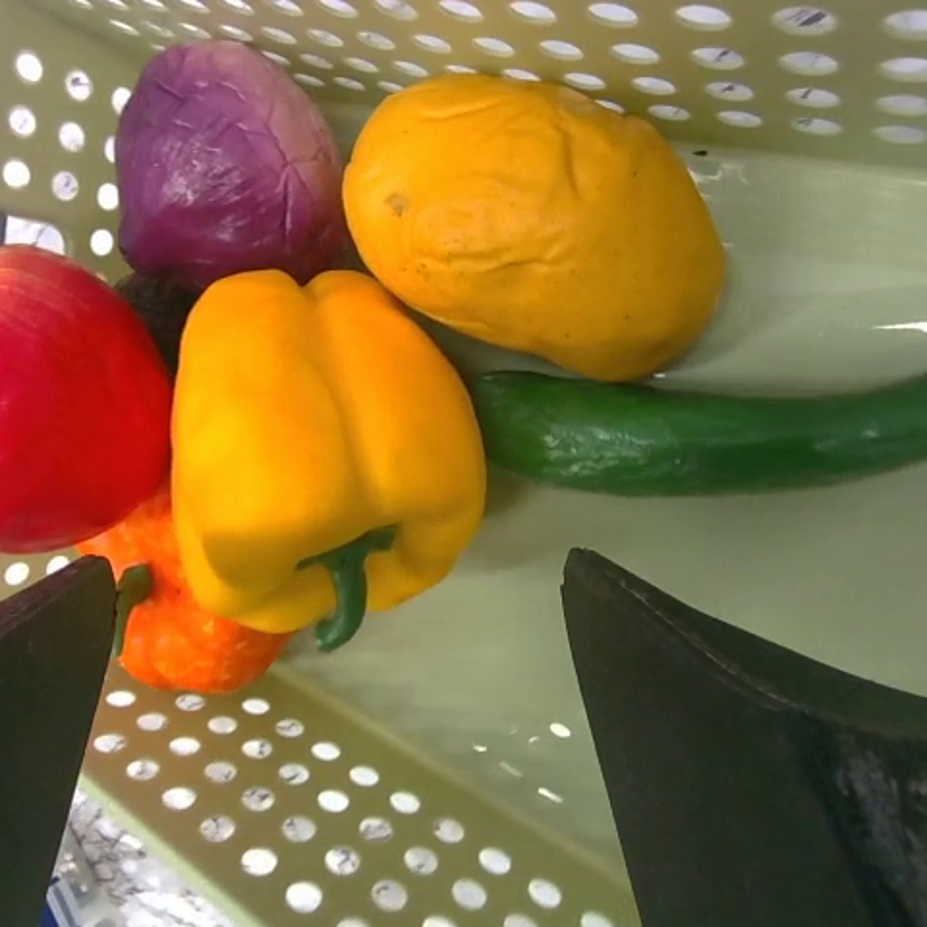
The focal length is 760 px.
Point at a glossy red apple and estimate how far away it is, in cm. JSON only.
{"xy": [4, 404], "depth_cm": 16.5}
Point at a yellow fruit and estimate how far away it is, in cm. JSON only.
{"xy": [532, 217], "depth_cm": 14.5}
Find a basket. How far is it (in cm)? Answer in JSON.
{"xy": [408, 777], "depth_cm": 23.1}
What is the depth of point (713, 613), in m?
0.190
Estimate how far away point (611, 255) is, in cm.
14.4
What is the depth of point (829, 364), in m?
0.171
